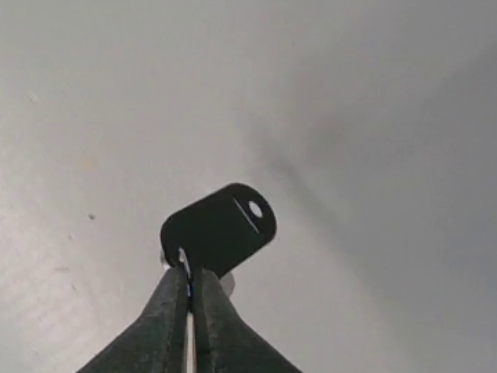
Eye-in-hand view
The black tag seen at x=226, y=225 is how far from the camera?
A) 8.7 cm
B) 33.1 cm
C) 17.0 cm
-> C
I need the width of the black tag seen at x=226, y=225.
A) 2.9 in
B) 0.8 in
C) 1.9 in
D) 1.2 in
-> B
